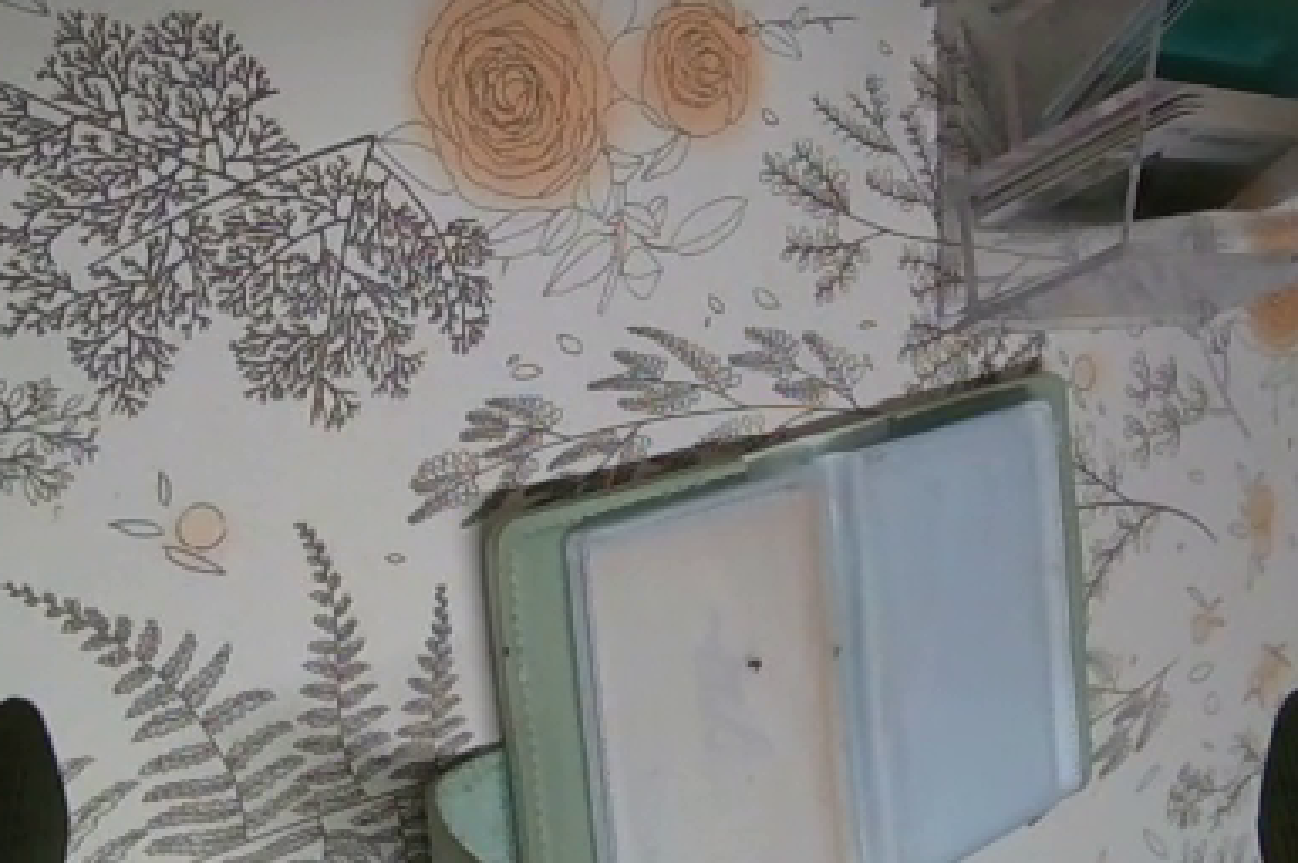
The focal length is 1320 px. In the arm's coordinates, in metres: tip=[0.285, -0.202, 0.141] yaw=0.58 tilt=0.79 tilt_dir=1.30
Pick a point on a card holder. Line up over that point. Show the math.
Card holder: at (793, 736)
Going straight down, the gripper lands at: (147, 540)
Offset right in the picture ~ 0.124 m
Offset up in the picture ~ -0.052 m
Picture right, in the arm's axes = (cos(yaw), sin(yaw)) = (cos(0.58), sin(0.58)) = (0.836, 0.548)
Picture up, in the arm's axes = (-sin(yaw), cos(yaw)) = (-0.548, 0.836)
Move = offset right * picture right + offset up * picture up = 0.124 * (0.836, 0.548) + (-0.052) * (-0.548, 0.836) = (0.132, 0.024) m
Target = tip + move = (0.285, -0.202) + (0.132, 0.024) = (0.417, -0.178) m
Length of the move = sqrt(0.132**2 + 0.024**2) = 0.134 m
Lined up before moving (within 0.02 m)? 0.134 >= 0.02, so no
